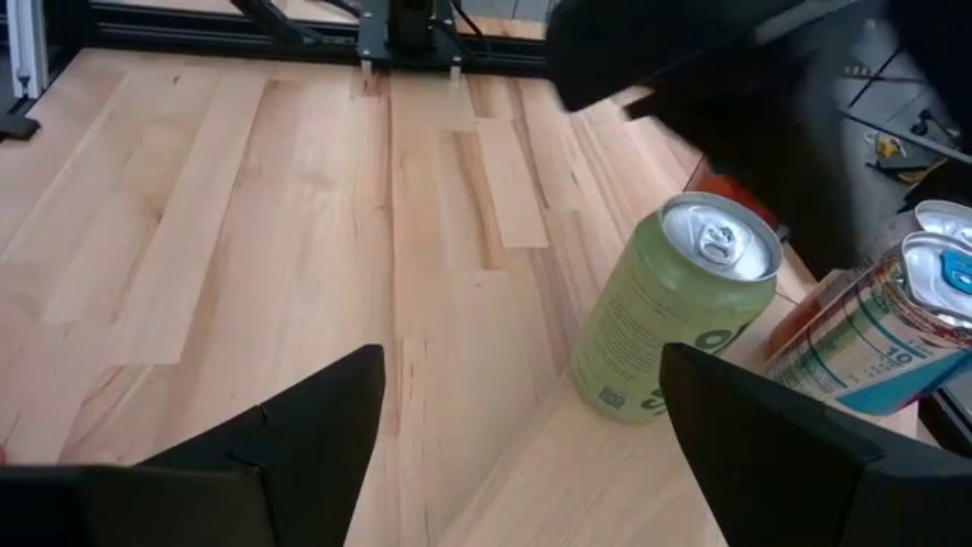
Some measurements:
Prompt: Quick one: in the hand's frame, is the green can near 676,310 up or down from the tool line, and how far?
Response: down 0.029 metres

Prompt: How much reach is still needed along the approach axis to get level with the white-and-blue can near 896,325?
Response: 0.083 metres

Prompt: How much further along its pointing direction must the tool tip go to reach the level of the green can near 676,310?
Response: 0.090 metres

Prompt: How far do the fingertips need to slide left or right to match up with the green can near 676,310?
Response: right 0.070 metres

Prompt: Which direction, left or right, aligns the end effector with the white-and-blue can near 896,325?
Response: right

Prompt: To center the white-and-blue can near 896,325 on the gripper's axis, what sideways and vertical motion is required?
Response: right 0.157 metres, then down 0.032 metres

